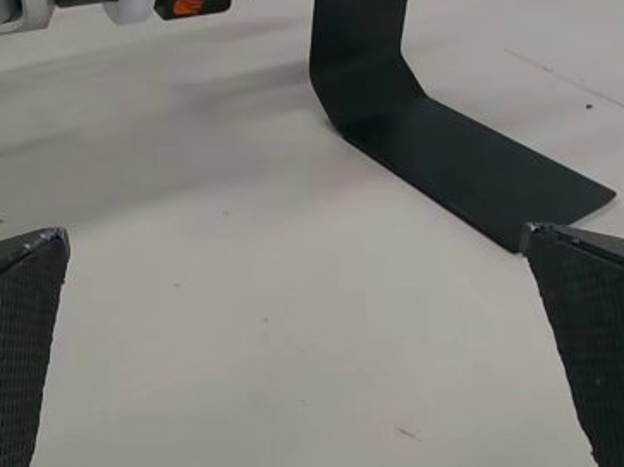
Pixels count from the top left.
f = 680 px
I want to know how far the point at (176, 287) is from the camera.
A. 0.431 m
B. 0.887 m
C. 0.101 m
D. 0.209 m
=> D
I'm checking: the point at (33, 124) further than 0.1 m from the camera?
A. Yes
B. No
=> A
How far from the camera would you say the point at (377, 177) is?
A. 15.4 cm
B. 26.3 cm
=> B
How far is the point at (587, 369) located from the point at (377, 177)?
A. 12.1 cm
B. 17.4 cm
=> B
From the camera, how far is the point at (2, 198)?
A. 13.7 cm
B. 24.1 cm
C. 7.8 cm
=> B
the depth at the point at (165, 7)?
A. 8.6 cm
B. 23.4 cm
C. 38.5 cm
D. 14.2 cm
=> B
